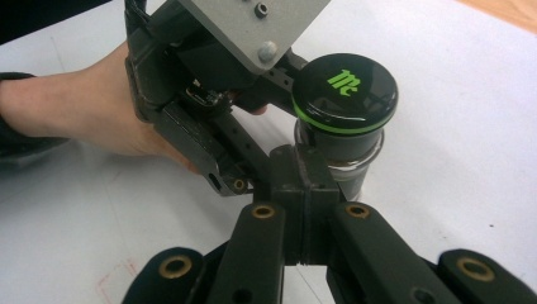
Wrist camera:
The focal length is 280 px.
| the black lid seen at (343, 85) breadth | 3.9 centimeters. |
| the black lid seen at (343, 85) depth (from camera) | 10.6 centimeters. |
